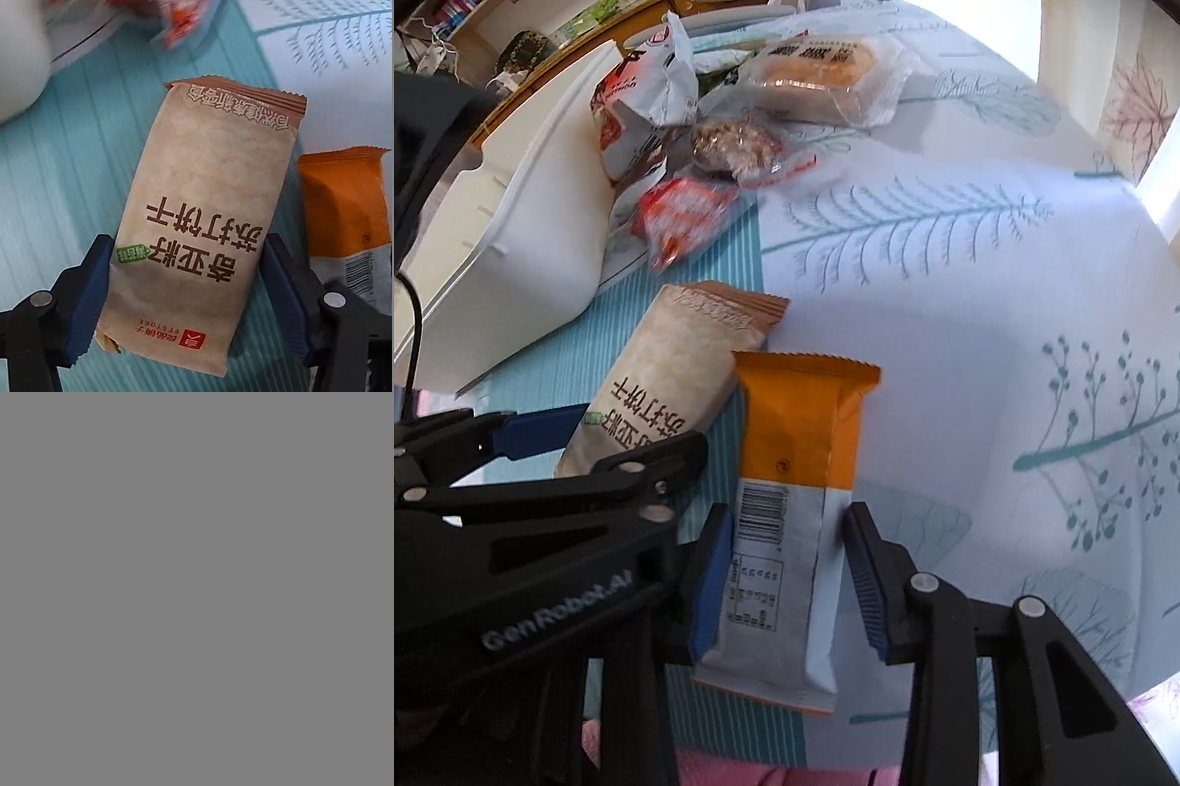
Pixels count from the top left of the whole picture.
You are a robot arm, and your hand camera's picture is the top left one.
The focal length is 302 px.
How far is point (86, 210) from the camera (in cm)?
12.0
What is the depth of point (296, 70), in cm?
12.9
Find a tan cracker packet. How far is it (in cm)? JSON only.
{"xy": [210, 206], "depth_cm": 9.9}
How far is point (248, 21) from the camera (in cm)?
13.1
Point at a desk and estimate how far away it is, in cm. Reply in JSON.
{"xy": [357, 69], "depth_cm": 13.1}
